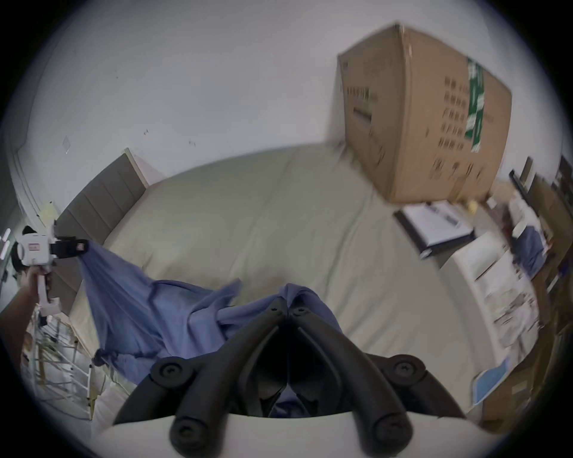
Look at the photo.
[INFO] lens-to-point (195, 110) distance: 739 mm
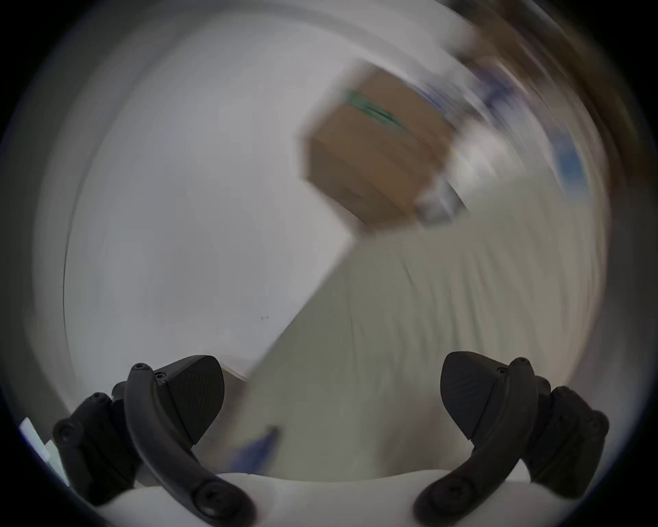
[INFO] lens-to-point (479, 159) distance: 361 mm
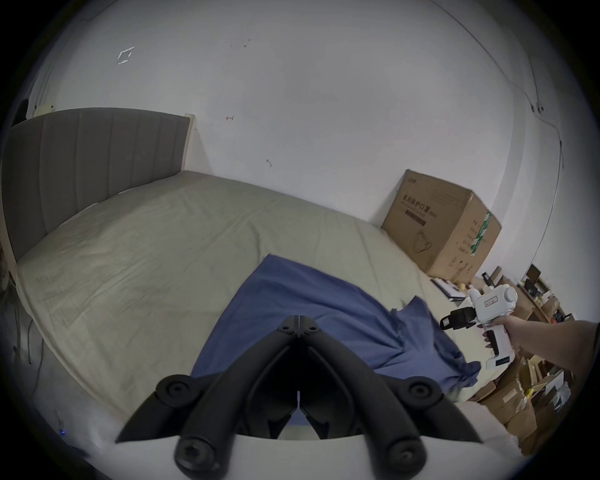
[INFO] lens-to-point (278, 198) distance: 986 mm
